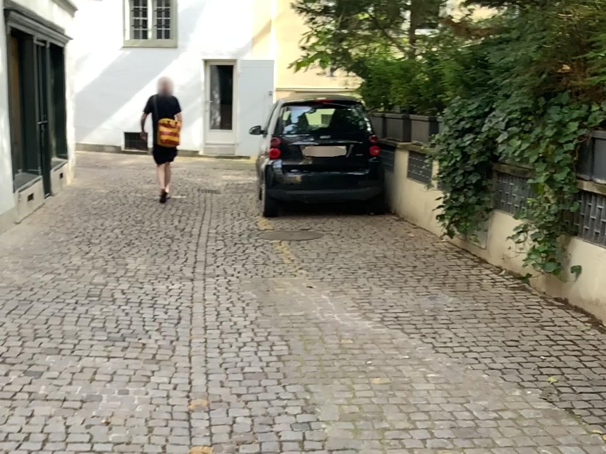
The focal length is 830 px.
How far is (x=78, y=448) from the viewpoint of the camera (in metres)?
3.39

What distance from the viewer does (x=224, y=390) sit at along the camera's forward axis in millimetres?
4187

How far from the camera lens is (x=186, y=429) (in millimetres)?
3668

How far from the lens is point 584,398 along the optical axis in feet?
13.8

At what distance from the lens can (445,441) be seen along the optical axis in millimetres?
3642

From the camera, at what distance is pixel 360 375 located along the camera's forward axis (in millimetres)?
4484

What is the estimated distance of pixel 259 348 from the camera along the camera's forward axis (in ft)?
16.2
